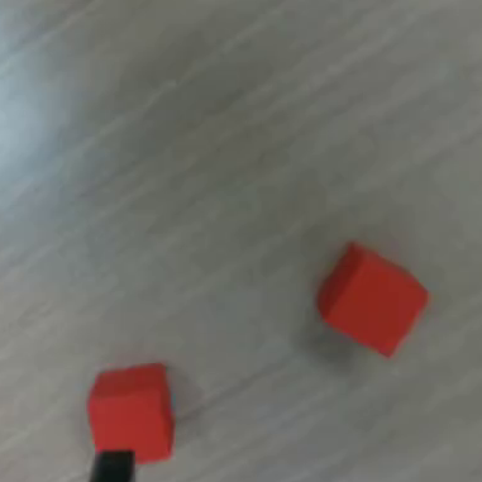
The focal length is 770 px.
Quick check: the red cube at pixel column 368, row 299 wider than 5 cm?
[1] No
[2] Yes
1
